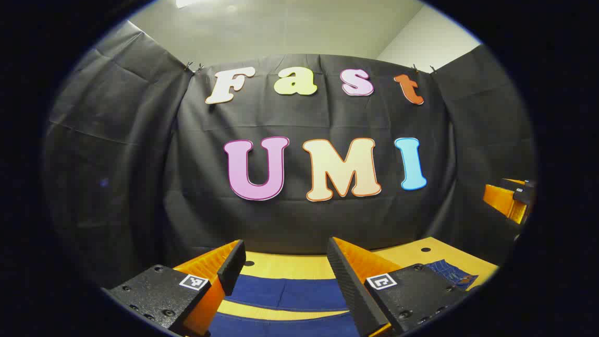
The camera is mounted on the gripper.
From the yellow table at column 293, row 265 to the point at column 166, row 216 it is eighty-one centimetres.
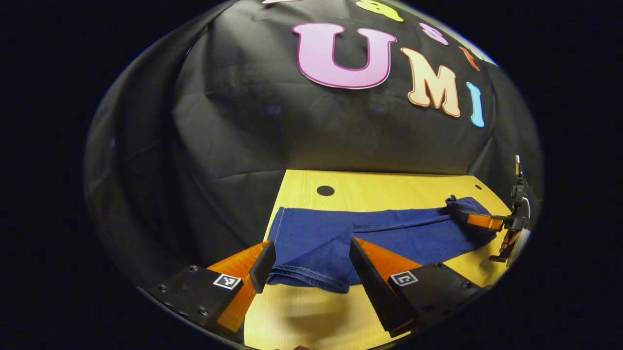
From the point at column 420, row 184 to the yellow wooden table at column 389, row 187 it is sixteen centimetres.
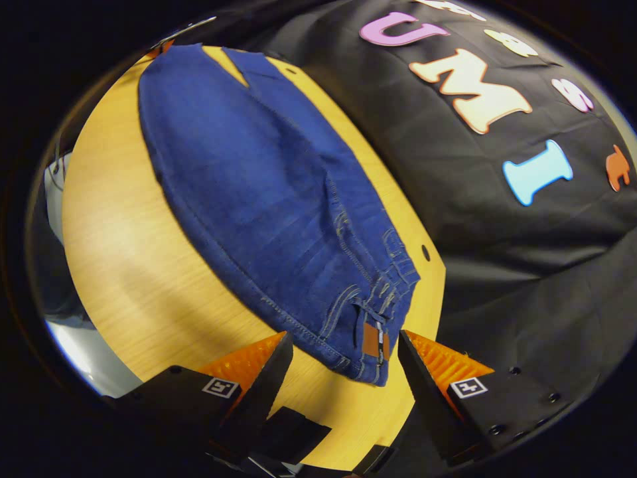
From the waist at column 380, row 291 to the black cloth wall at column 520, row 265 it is seventy-one centimetres.
